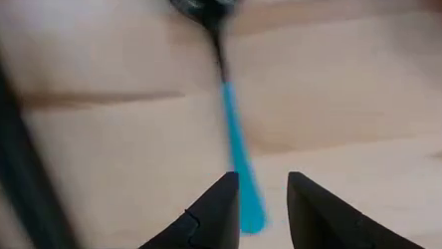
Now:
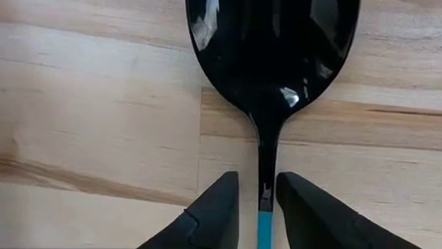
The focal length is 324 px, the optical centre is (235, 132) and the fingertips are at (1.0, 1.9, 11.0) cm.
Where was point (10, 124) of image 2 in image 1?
[43, 69]
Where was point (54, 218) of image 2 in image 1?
[86, 131]
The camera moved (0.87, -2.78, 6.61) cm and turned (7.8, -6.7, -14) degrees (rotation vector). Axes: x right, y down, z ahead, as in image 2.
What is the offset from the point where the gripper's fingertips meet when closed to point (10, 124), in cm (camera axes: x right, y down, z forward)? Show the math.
In image 1: (43, 69)
Lens distortion: small
Without the rotation = (43, 69) rotated by (-7.8, 6.7, 14) degrees = (108, 79)
Disparity in x = 108 - 10 = 98 px
Pixels from centre = 108 - 235 = -127 px
Depth = (focal length * move right - pixels from centre * move ahead) / disparity = (324 * 0.87 - (-127) * 6.61) / 98 = (281.88 - (-839.47)) / 98 = 1121.35 / 98 = 11.4 cm
Right of the camera = (x - centre x) * depth / focal length = (10 - 235) * 11.4 / 324 = -7.9 cm
Down from the camera = (y - centre y) * depth / focal length = (124 - 132) * 11.4 / 324 = -0.3 cm
From the fingertips = (right, down, depth) - fingertips = (-7.9, -0.3, 11.4) - (1.0, 1.9, 11.0) = (-8.9, -2.2, 0.4) cm
Between the fingers? no
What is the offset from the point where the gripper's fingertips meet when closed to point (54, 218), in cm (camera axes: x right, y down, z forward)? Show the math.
In image 1: (86, 131)
Lens distortion: small
Without the rotation = (86, 131) rotated by (-7.8, 6.7, 14) degrees = (128, 144)
Disparity in x = 128 - 54 = 74 px
Pixels from centre = 128 - 235 = -107 px
Depth = (focal length * move right - pixels from centre * move ahead) / disparity = (324 * 0.87 - (-107) * 6.61) / 74 = (281.88 - (-707.27)) / 74 = 989.15 / 74 = 13.4 cm
Right of the camera = (x - centre x) * depth / focal length = (54 - 235) * 13.4 / 324 = -7.5 cm
Down from the camera = (y - centre y) * depth / focal length = (218 - 132) * 13.4 / 324 = 3.6 cm
From the fingertips = (right, down, depth) - fingertips = (-7.5, 3.6, 13.4) - (1.0, 1.9, 11.0) = (-8.5, 1.7, 2.4) cm
Between the fingers? no
